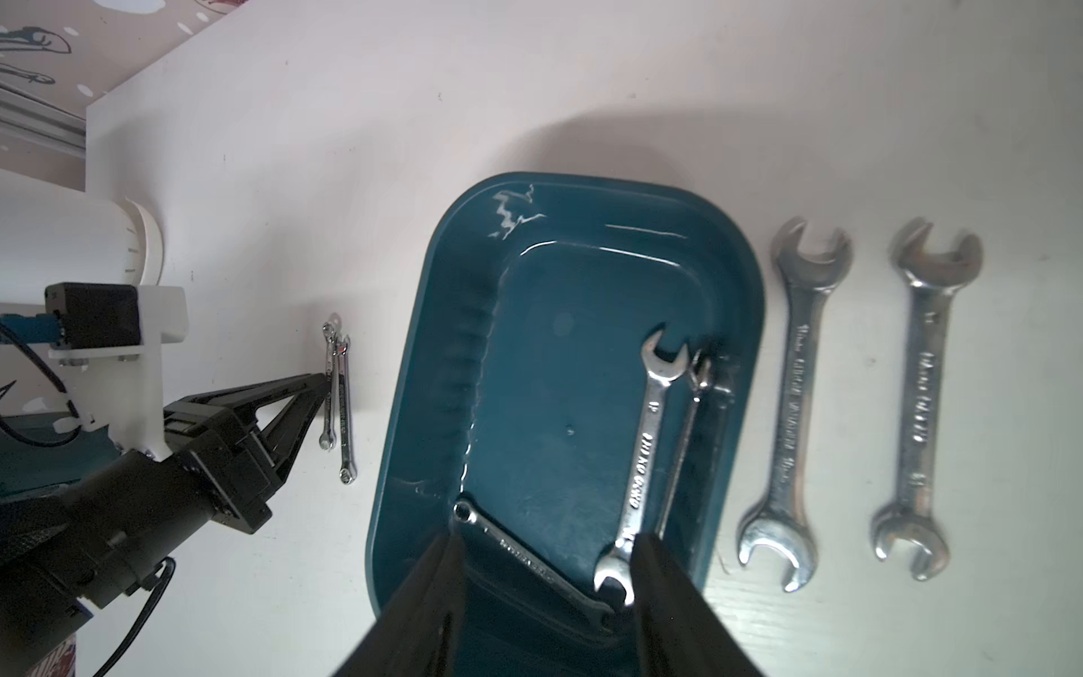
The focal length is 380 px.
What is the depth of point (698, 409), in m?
0.208
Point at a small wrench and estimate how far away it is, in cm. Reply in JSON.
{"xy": [663, 372], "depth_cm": 21.6}
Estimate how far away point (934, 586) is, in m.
0.173
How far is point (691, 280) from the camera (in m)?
0.215
